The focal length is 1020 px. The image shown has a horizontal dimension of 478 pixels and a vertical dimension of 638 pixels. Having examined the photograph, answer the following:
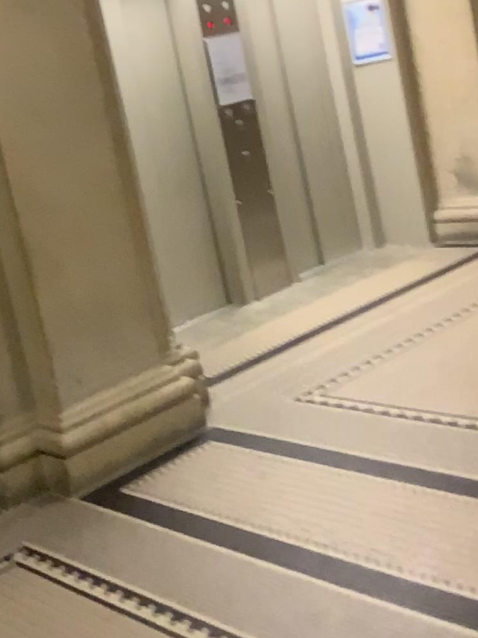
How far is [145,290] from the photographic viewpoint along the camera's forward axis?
4359 millimetres

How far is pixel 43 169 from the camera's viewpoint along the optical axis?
3911mm

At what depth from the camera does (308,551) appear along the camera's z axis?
3.21 m

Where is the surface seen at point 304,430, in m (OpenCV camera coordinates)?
(0.26, 0.44, 4.17)

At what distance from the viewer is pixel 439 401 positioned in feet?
13.7

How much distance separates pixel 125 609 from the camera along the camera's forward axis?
308 cm

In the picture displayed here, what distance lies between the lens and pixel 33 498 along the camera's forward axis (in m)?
4.03

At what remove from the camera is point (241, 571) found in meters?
3.18

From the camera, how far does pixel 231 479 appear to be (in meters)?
3.85

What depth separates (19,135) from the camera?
383 centimetres
